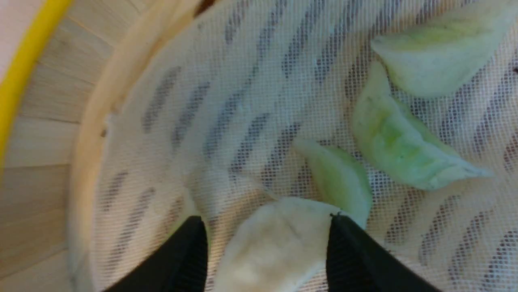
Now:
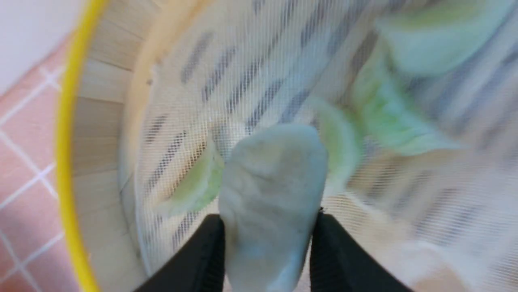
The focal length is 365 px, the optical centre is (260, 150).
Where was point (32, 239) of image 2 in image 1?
out of view
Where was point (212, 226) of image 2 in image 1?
on the gripper
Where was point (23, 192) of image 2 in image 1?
out of view
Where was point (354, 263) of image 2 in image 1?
on the gripper
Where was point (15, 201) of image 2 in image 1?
out of view
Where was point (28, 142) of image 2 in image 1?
out of view
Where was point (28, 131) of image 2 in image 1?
out of view
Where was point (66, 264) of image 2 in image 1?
out of view
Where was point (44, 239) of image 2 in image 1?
out of view
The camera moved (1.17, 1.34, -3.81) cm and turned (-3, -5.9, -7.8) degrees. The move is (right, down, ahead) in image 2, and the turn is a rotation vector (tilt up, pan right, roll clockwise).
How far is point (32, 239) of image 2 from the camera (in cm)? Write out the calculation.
In image 1: out of view, so can't triangulate
Depth ~ 22.2 cm
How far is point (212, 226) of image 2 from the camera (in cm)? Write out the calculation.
In image 1: it moves with the camera, so can't triangulate
Depth ~ 10.4 cm
